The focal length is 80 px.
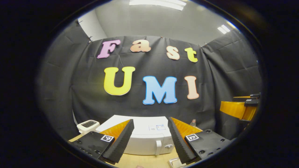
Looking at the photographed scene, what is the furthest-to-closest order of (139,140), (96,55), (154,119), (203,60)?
(203,60), (96,55), (154,119), (139,140)

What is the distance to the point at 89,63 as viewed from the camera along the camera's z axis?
685 mm

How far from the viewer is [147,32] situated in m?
1.716

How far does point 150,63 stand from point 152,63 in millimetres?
27

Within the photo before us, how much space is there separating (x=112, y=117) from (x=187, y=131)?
0.598 m

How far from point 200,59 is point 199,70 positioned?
231 millimetres

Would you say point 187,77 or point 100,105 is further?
point 187,77

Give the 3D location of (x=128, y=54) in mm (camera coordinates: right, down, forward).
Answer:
(-255, -427, 794)

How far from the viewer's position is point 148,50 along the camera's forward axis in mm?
820

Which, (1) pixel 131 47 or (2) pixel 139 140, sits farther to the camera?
(1) pixel 131 47

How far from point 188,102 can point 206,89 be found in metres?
0.345

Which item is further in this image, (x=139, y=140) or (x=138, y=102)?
(x=138, y=102)

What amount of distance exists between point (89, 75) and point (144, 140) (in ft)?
2.910

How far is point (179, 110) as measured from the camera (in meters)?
0.728

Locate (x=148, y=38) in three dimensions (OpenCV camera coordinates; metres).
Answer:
(-0.015, -0.743, 0.844)

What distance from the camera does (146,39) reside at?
84.3cm

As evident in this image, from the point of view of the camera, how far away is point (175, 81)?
2.608 ft

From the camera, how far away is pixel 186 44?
90.5 centimetres

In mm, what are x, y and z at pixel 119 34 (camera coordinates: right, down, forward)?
(-1006, -1930, 1767)

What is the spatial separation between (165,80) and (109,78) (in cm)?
59.7

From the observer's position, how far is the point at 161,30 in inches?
63.24

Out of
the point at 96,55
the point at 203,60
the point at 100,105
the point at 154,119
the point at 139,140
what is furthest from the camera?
the point at 203,60

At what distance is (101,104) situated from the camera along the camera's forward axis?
629 millimetres
